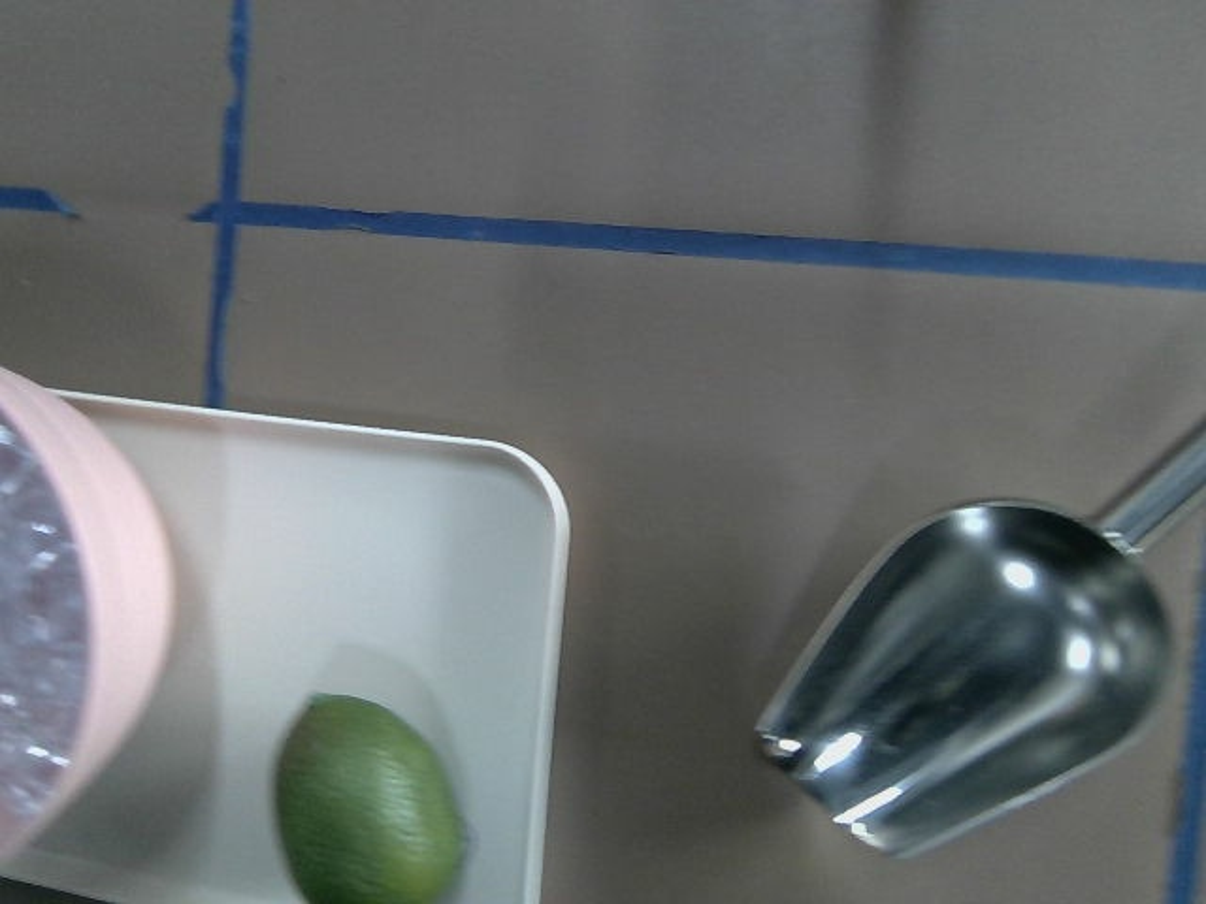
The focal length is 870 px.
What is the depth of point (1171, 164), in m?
0.315
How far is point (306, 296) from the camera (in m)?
0.375
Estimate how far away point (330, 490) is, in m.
0.372
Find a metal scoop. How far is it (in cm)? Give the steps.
Pixel: (990, 658)
Edge pixels: (945, 512), (1075, 773)
Apparent size = √((1075 - 945)² + (773 - 512)²) = 292 px
Physical size ≈ 10.3 cm
Distance = focal length × physical size / apparent size = 870 × 10.3 / 292 = 30.7 cm
